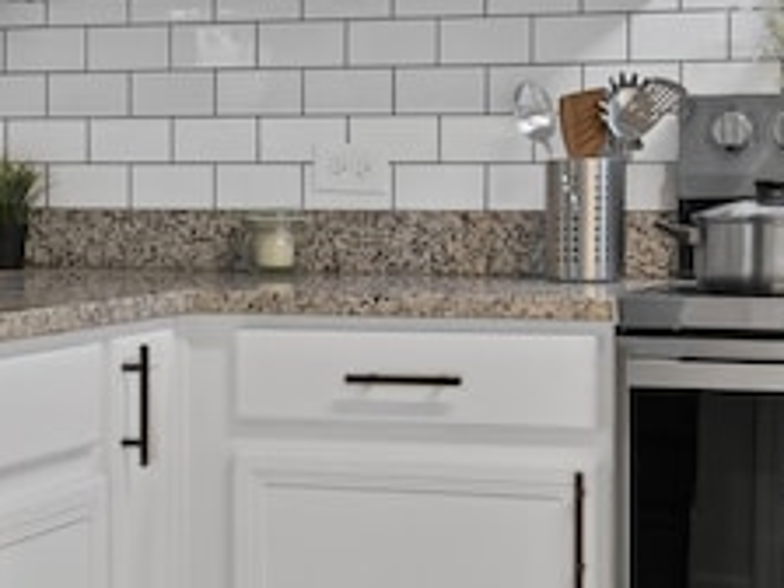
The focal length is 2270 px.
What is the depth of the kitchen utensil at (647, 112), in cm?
342.1
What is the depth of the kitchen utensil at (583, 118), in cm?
348.6
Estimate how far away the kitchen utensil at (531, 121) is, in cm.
358.4
